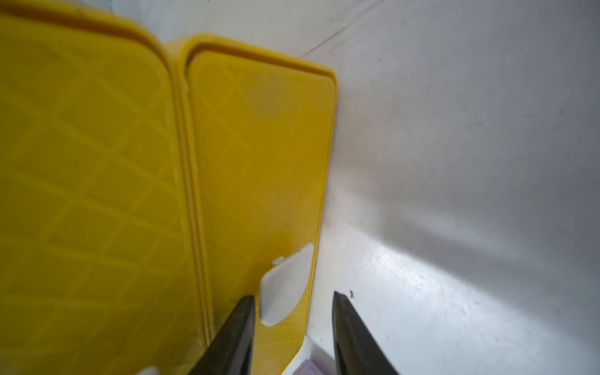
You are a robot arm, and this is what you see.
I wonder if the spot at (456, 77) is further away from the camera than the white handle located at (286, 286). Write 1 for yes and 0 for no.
0

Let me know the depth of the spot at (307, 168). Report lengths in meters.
0.100 meters.

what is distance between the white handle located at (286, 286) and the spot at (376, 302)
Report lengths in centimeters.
5.2 centimeters.

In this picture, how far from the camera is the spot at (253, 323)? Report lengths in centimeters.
9.4 centimeters.

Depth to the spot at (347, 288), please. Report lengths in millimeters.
130 millimeters.

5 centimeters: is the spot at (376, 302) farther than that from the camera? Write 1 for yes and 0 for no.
1

